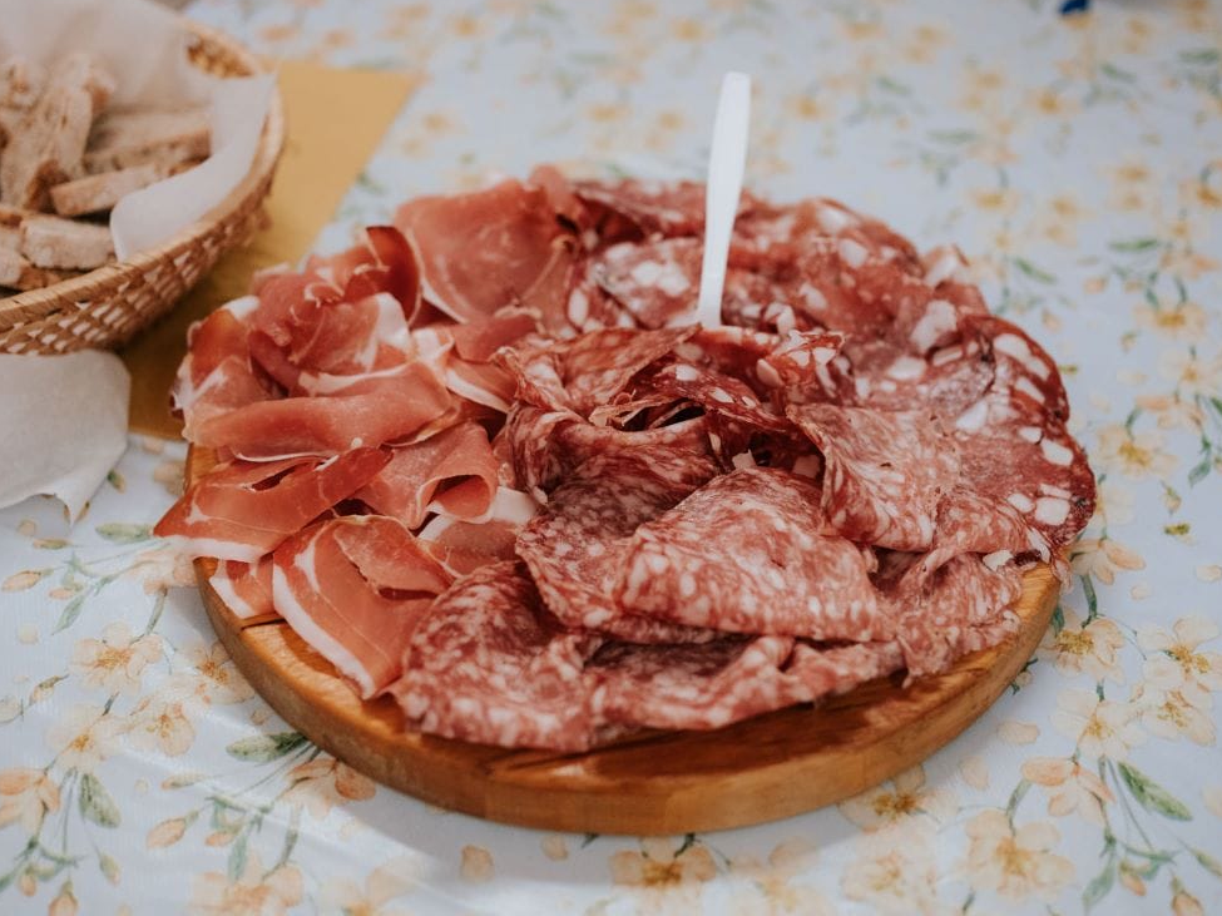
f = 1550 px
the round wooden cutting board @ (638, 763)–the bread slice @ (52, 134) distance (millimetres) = 354
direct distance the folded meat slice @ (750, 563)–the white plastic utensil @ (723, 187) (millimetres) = 160
